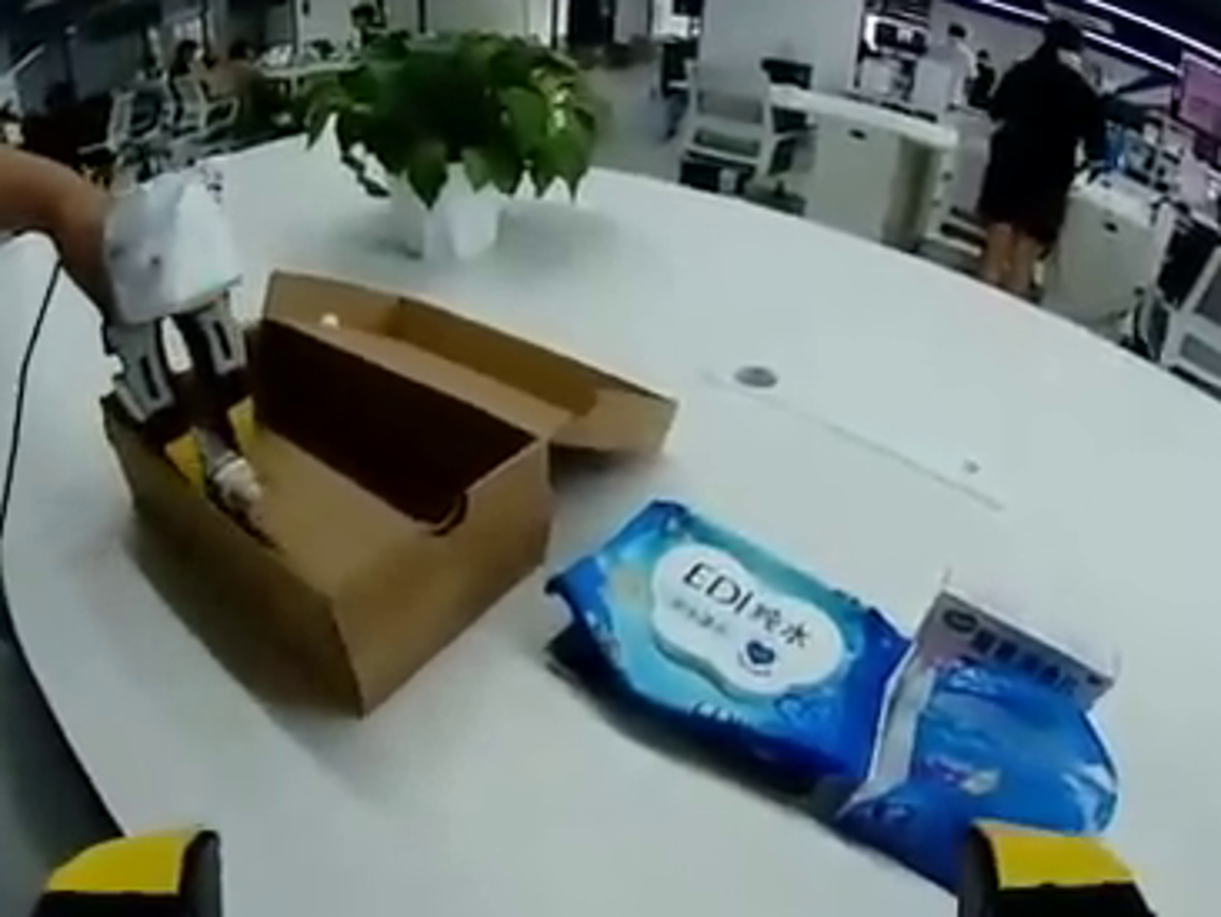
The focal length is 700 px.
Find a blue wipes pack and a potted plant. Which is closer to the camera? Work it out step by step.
Blue wipes pack: at (698, 628), depth: about 35.1 cm
Potted plant: at (455, 118), depth: about 67.8 cm
Depths: 35.1 < 67.8
Closer: blue wipes pack
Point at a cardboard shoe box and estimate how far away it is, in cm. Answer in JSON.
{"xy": [408, 435], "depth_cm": 44.7}
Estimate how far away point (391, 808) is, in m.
0.31
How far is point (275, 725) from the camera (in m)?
0.34
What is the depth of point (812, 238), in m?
0.98
